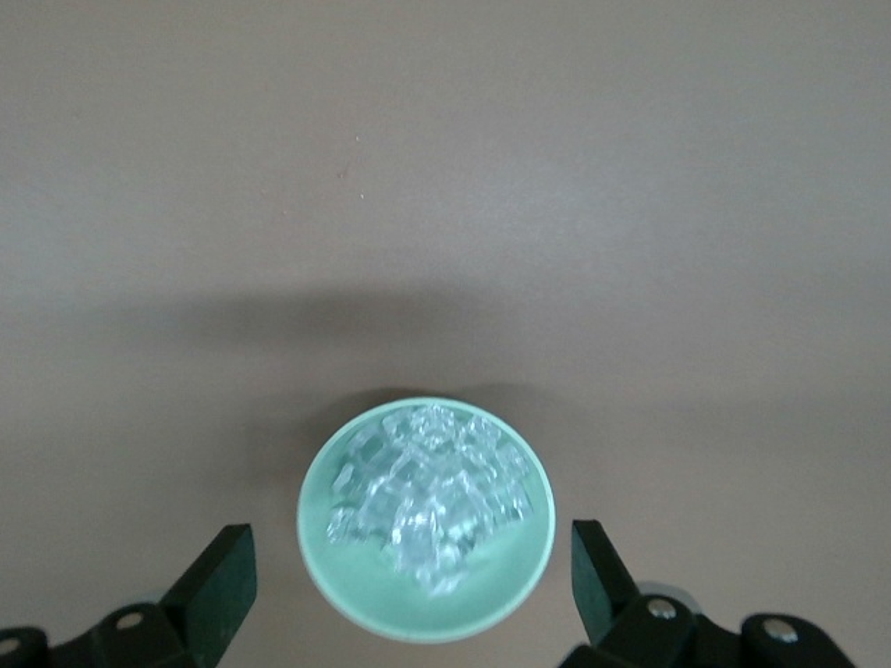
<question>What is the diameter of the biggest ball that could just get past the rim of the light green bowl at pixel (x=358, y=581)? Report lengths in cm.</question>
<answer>12.6 cm.</answer>
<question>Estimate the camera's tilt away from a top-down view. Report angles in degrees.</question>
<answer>7°.</answer>
